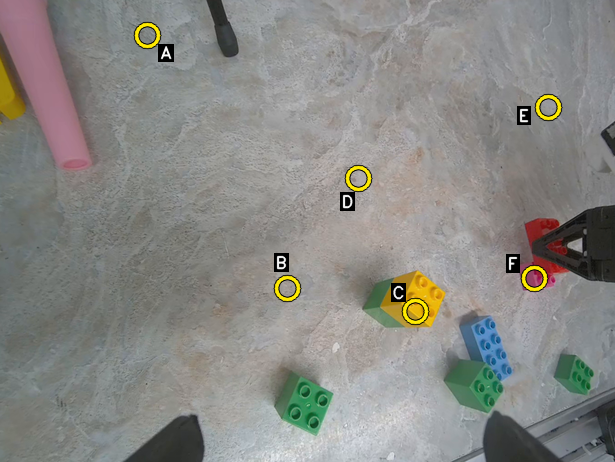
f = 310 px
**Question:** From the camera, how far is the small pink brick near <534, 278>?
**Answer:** 33.9 cm

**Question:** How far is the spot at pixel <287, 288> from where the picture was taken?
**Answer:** 28.4 cm

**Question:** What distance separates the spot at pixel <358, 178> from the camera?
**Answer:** 33.0 cm

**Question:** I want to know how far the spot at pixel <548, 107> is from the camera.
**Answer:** 44.4 cm

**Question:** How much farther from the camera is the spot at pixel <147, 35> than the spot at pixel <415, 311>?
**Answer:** 9.0 cm

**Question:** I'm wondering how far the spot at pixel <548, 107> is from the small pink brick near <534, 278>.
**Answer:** 27.2 cm

